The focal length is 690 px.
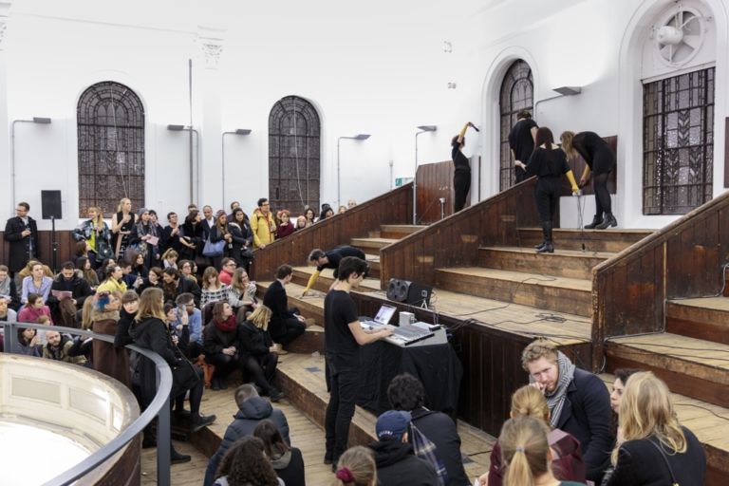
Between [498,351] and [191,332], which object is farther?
[191,332]

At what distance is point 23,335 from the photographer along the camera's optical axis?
7.52 meters

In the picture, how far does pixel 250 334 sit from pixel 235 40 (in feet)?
29.3

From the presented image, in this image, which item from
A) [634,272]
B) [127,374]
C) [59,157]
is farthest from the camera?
[59,157]

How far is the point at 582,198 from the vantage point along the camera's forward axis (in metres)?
9.82

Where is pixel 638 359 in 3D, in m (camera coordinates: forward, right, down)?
(5.05, 2.01, 0.86)

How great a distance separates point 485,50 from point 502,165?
2.02 metres

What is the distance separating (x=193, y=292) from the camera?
29.5 feet

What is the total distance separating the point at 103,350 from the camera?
6.64m

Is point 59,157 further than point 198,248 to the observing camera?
Yes

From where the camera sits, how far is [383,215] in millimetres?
13039

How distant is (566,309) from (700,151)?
3.56 meters

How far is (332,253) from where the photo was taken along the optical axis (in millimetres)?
8875

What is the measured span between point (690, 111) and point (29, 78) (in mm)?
11711

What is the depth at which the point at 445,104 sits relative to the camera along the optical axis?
518 inches

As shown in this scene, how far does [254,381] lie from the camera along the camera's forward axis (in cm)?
783

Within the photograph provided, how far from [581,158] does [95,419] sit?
7177 millimetres

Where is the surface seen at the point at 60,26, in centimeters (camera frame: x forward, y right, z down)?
(1345, -596, -425)

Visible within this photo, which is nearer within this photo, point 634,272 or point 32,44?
point 634,272

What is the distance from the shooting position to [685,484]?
2736 millimetres

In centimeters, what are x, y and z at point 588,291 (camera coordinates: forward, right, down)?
(635, 207, 45)

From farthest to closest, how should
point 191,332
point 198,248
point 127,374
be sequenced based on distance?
point 198,248 → point 191,332 → point 127,374

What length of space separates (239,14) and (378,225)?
571cm
